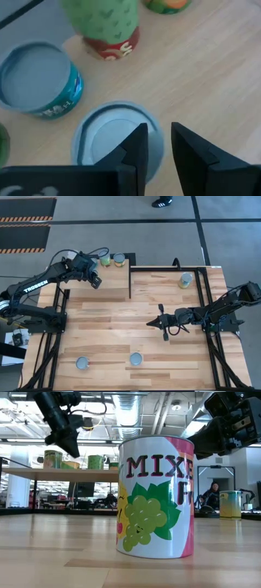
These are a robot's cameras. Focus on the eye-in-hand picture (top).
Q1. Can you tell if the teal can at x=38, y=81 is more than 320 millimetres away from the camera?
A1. No

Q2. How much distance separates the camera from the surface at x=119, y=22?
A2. 137 millimetres

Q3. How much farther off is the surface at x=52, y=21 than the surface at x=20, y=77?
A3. 1161 millimetres

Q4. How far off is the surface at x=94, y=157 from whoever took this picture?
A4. 128 millimetres

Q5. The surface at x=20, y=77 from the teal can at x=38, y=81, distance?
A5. 16 millimetres

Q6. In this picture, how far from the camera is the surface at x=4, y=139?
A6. 161 millimetres

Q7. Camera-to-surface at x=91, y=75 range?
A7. 183 millimetres

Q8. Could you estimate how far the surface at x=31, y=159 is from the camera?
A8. 163 millimetres

